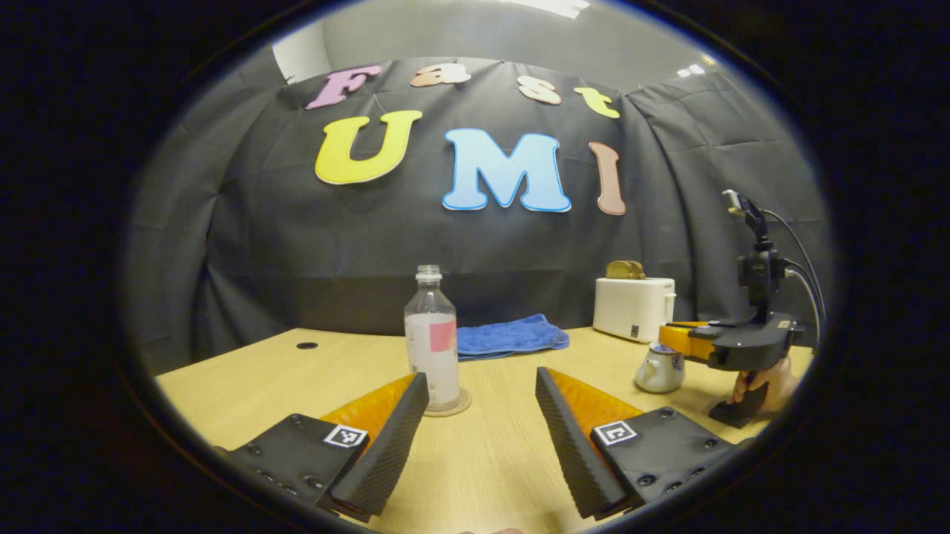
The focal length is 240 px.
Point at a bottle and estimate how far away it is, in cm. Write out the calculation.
Position in the image: (430, 310)
Opposite edges: (406, 338), (456, 336)
Apparent size = √((456 − 406)² + (338 − 336)²) = 50 px
True size ≈ 5.8 cm
Depth = focal length × true size / apparent size = 240 × 5.8 / 50 = 27.8 cm
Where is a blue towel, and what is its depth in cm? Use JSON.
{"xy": [529, 334], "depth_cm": 55.6}
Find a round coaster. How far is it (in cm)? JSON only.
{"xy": [463, 403], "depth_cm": 28.6}
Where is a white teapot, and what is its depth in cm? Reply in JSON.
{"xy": [661, 373], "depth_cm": 22.6}
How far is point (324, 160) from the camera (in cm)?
57.3
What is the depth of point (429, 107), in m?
0.626
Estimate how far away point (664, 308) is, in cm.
43.5
